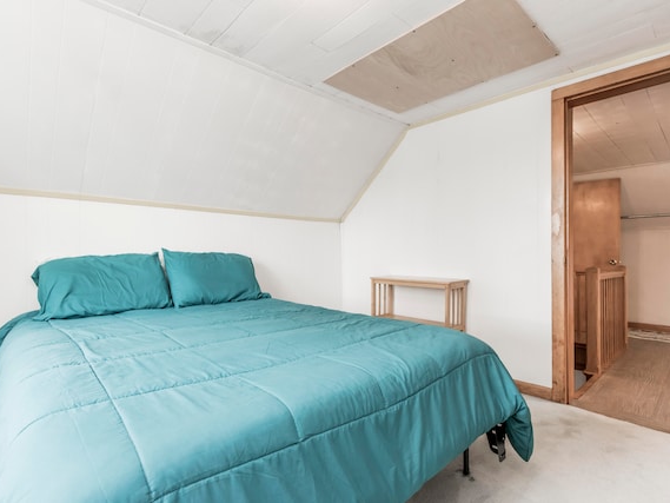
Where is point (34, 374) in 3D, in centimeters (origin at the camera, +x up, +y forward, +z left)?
(-35, 106, 85)

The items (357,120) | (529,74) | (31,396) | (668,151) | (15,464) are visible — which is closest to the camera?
(15,464)

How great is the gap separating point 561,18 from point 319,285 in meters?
2.72

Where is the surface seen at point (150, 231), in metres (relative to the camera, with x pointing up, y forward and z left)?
(0.14, 2.66, 1.33)

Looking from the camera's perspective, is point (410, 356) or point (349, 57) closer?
point (410, 356)

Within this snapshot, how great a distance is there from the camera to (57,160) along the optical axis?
217cm

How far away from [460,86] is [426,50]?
0.57 meters

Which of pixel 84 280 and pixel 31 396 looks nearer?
pixel 31 396

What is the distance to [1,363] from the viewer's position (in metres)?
1.47

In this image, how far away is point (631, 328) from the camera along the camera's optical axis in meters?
4.69

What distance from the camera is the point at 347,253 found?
12.7ft

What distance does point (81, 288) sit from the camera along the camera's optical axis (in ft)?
6.69

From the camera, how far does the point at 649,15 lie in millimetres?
1802

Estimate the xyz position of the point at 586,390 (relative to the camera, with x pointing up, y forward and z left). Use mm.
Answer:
(-977, 2630, -1771)

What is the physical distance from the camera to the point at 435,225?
10.2ft

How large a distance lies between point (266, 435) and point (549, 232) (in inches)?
91.9

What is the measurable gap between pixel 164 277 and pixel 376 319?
4.71 ft

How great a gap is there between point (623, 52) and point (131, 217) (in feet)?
10.5

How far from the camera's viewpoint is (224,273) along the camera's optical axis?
2.61m

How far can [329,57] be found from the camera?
2.16 meters

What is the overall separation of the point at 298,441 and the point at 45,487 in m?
0.46

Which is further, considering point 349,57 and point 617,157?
point 617,157

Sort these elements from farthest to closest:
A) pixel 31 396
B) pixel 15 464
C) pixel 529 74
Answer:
1. pixel 529 74
2. pixel 31 396
3. pixel 15 464
